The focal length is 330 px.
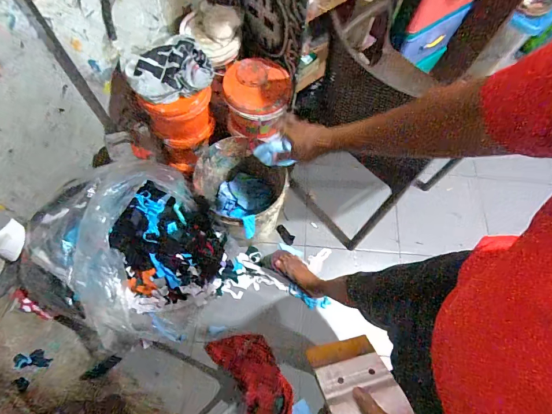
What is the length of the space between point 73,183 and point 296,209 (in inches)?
33.76

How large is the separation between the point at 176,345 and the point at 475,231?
130.4 cm

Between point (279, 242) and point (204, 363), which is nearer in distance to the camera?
point (204, 363)

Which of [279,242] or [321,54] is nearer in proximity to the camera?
[321,54]

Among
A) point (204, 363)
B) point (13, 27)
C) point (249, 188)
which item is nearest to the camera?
point (13, 27)

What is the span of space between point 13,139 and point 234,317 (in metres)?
0.94

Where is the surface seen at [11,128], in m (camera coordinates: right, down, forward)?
(-0.799, -0.238, 0.987)

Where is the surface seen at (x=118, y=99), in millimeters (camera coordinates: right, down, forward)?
(-529, -363, 1100)

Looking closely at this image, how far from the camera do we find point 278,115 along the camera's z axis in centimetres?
104.5

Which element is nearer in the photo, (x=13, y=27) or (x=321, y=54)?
(x=13, y=27)

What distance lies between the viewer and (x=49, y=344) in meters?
1.18

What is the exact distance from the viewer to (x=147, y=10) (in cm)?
96.3

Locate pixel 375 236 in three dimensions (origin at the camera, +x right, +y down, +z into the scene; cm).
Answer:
(43.0, 12.6, 141.2)

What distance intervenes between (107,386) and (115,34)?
117.4cm

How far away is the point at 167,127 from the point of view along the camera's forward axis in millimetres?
1087

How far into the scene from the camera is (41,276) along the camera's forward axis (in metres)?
1.00

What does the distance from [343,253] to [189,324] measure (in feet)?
2.17

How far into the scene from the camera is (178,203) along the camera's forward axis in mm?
999

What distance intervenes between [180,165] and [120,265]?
46.9cm

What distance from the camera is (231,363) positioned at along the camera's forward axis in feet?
3.83

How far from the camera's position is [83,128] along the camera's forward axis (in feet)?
3.67

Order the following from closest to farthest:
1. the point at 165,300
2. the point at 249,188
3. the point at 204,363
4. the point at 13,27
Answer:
1. the point at 13,27
2. the point at 165,300
3. the point at 204,363
4. the point at 249,188

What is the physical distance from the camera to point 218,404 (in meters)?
1.12
